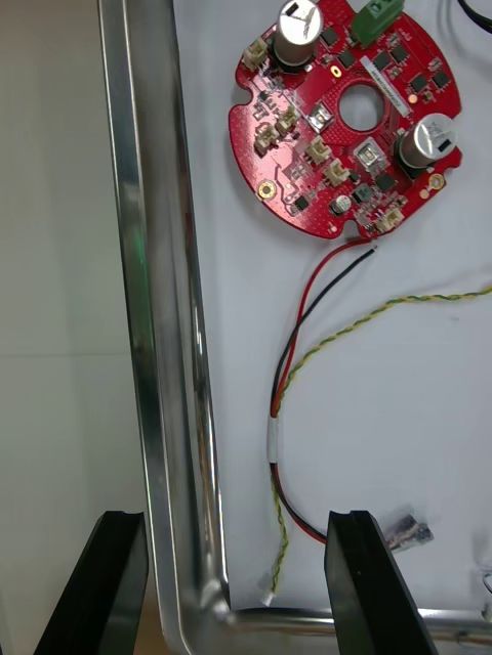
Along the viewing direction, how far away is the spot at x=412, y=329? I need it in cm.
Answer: 18.2 cm.
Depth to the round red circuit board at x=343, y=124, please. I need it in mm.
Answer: 158 mm.
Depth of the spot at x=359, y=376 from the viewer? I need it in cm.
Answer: 18.9 cm.
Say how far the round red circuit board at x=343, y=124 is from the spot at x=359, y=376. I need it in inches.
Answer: 4.3 in.
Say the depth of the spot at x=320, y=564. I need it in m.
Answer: 0.212 m.
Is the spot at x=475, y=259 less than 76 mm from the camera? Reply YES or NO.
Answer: NO.
